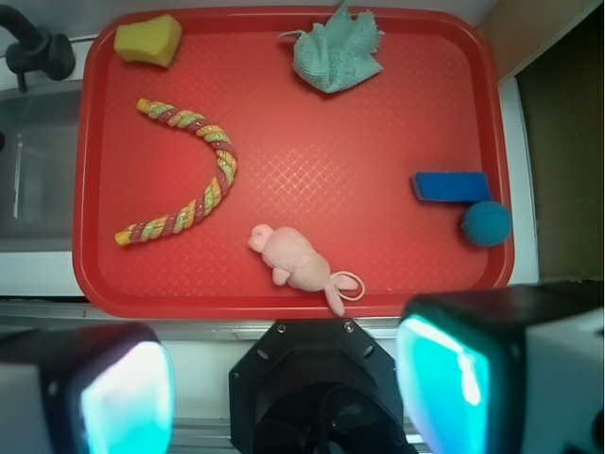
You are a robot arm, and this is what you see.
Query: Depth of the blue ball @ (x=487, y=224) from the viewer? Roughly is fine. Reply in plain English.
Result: I'd estimate 0.27 m.
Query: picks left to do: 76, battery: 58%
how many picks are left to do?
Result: 76 picks
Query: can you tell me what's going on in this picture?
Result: a robot gripper is over a red tray beside a sink, and the tray holds a yellow sponge, a crumpled green cloth, a twisted rope-like thing, a pink plush animal, a blue block and a blue ball.
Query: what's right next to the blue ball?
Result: a flat blue rectangular block is right next to it.
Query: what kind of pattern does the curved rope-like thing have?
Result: it has twisted stripes in yellow, green and a reddish colour.
